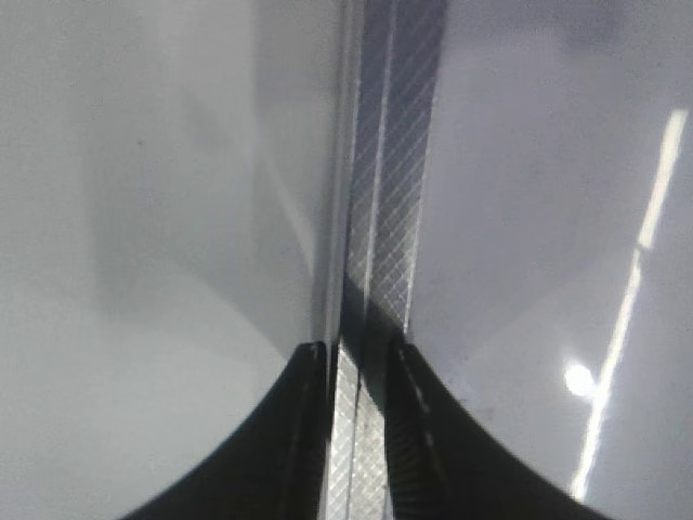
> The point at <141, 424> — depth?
approximately 149 mm
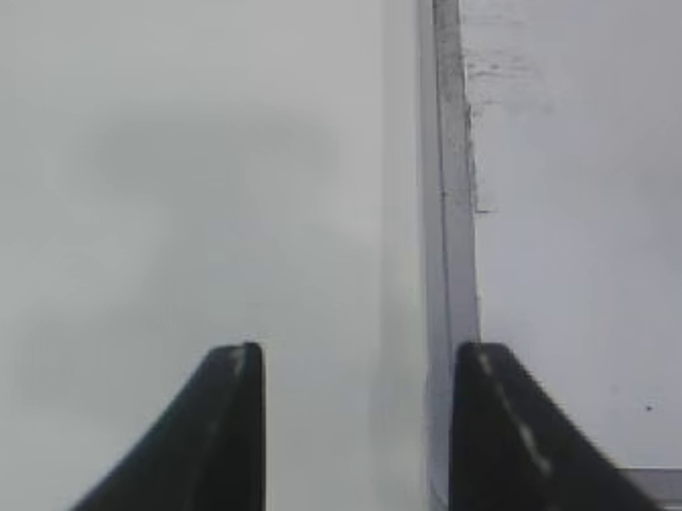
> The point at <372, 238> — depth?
approximately 379 mm
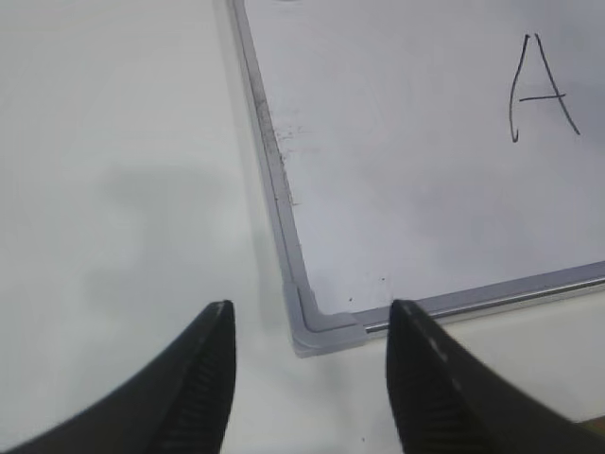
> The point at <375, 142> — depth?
approximately 402 mm
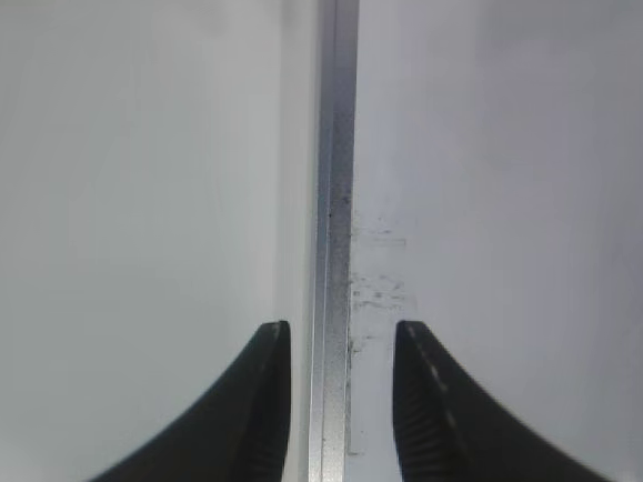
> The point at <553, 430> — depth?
approximately 289 mm
